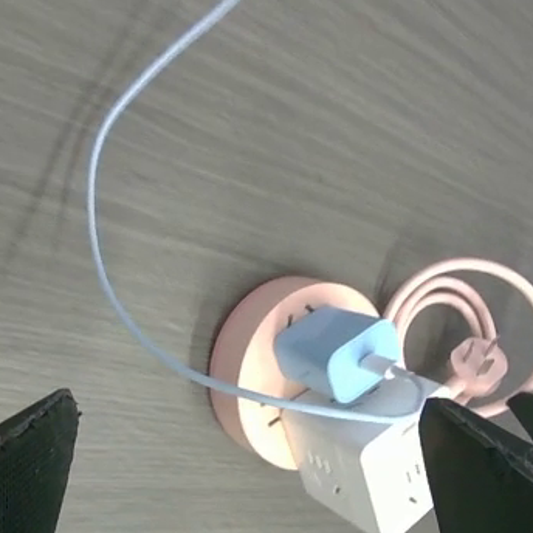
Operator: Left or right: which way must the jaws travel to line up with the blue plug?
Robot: right
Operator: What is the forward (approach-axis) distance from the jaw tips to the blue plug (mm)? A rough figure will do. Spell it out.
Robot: eighty-eight millimetres
